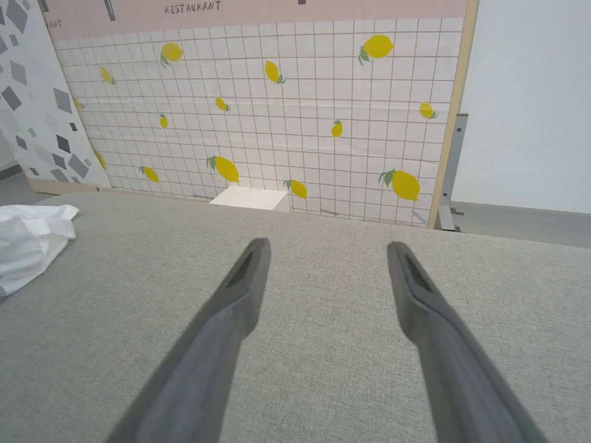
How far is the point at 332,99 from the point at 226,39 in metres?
0.331

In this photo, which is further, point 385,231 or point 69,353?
point 385,231

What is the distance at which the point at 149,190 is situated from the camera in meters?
1.248

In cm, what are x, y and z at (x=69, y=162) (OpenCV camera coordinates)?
(-94.4, -24.7, 131.6)

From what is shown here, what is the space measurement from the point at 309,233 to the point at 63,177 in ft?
4.763

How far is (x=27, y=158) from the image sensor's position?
1.400 metres

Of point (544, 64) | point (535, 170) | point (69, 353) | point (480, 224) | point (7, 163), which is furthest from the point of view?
point (7, 163)

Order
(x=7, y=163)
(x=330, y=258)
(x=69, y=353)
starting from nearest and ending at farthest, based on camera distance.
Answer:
1. (x=69, y=353)
2. (x=330, y=258)
3. (x=7, y=163)

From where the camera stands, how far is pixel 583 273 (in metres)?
0.304

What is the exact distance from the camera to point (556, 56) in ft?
2.400

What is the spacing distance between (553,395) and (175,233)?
420 mm

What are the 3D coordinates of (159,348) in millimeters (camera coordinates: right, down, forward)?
(-112, 105, 259)

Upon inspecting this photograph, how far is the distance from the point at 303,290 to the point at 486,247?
0.767ft

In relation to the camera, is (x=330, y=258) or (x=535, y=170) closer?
(x=330, y=258)

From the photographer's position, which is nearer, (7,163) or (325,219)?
(325,219)

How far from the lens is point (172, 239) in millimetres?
405

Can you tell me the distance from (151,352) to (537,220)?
3.821ft

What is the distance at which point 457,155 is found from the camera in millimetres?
932

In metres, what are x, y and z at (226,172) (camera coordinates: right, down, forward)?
(-0.233, -0.169, 1.066)

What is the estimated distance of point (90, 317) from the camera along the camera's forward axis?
0.296 metres

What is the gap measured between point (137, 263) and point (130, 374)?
149 mm

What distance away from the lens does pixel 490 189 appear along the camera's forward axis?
37.84 inches

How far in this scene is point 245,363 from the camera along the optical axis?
0.238 m
